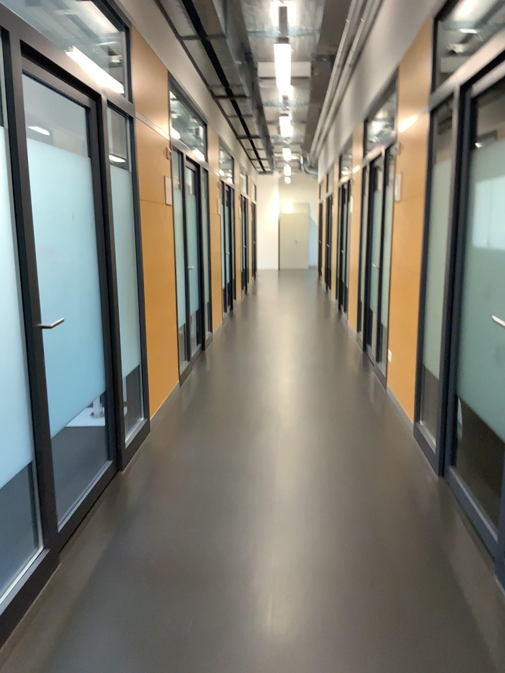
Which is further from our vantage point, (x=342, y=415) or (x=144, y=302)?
(x=342, y=415)

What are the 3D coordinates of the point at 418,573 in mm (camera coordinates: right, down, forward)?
(673, 976, 2297)

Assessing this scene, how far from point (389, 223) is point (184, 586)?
10.7ft

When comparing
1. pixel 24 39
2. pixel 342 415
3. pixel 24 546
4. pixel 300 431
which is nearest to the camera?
pixel 24 39

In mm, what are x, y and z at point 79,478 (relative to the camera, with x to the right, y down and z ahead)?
(-848, 699, 2729)

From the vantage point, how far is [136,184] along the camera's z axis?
12.1 feet

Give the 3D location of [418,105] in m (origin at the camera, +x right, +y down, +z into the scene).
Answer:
(1.17, -1.63, 3.99)

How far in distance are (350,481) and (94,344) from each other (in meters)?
1.59

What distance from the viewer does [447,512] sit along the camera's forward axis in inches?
110

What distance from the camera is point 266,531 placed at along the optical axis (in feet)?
8.59

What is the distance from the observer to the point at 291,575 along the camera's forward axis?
7.48 ft

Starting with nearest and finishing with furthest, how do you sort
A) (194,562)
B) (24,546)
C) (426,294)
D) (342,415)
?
(194,562) → (24,546) → (426,294) → (342,415)

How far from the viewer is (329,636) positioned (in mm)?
1945

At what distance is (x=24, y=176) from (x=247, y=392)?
3.00 metres

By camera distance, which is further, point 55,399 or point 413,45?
point 413,45

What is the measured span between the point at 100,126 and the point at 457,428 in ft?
9.27

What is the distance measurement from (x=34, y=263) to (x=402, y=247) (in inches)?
110

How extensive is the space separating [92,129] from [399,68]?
8.38 feet

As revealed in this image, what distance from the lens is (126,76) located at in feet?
11.2

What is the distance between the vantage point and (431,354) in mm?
3557

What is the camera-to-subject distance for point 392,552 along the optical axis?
8.02ft

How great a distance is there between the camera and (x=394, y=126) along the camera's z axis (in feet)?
14.3

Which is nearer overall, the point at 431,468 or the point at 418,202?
the point at 431,468
